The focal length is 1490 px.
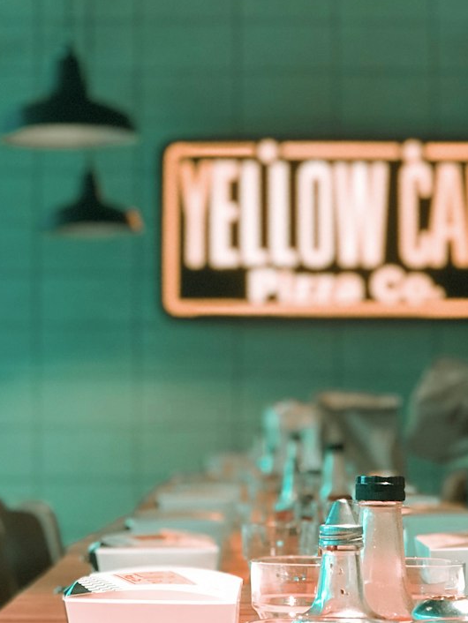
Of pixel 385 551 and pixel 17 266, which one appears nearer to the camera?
pixel 385 551

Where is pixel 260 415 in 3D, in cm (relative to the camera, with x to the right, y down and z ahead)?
(13, 51, 739)

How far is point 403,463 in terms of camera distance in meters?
5.22

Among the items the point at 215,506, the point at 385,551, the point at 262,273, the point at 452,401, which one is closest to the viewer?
the point at 385,551

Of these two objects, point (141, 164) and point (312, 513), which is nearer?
point (312, 513)

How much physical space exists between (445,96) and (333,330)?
1324 millimetres

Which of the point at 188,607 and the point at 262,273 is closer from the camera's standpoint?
the point at 188,607

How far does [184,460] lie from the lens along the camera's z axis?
24.2 ft

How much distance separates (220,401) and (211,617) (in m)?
6.10

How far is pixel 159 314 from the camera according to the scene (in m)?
7.40

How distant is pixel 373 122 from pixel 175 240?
119cm

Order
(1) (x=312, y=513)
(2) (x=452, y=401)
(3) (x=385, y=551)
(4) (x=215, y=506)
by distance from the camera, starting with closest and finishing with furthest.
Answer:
(3) (x=385, y=551), (1) (x=312, y=513), (4) (x=215, y=506), (2) (x=452, y=401)

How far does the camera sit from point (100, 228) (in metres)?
6.44

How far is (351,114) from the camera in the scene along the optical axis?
7.52 metres

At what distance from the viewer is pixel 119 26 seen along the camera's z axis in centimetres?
759

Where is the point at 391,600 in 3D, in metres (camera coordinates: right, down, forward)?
(0.13, 0.23, 1.21)

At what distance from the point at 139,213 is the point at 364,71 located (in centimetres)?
136

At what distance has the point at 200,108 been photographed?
7528mm

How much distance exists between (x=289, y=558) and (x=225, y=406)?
5943 mm

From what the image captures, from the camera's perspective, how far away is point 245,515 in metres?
3.64

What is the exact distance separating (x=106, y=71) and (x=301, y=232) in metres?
1.34

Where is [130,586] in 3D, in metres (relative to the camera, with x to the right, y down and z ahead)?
(-0.10, 0.25, 1.37)

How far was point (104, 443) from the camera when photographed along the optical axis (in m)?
7.43
